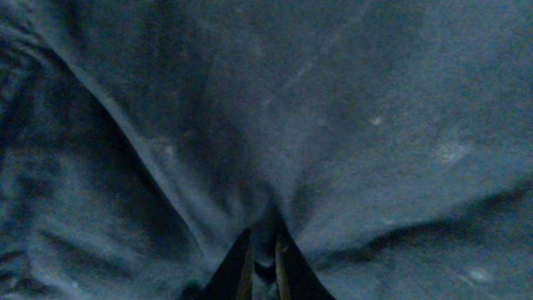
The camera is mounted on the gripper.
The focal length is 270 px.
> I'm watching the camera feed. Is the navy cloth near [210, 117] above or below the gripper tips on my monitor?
Above
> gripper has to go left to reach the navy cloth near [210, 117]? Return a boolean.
True
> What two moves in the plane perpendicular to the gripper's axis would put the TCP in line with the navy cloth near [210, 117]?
1.7 cm to the left, 4.3 cm up
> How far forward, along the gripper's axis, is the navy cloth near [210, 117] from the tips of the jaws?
1.2 cm
